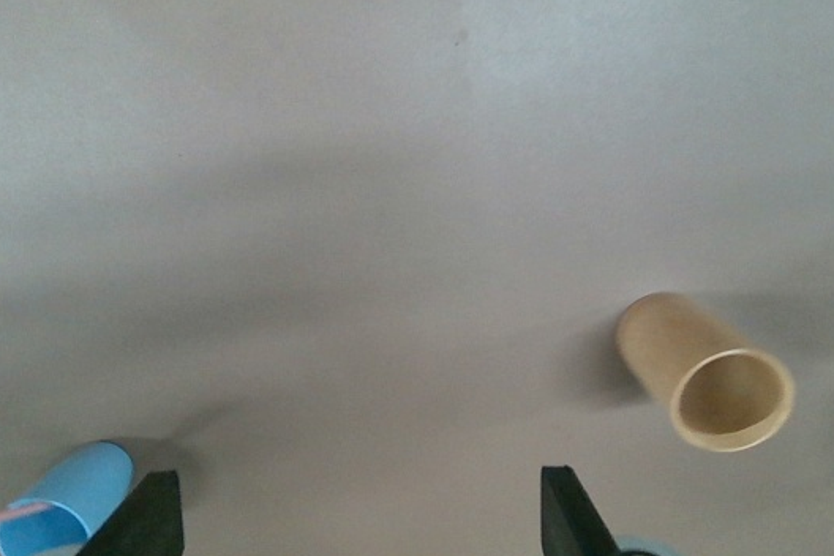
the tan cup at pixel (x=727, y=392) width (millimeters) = 77
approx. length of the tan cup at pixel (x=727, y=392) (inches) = 5.6
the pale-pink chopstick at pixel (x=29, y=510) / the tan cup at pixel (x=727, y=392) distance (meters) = 0.552
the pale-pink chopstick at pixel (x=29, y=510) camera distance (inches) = 18.4
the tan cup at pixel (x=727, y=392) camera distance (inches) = 18.8
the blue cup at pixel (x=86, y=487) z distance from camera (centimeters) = 50.7
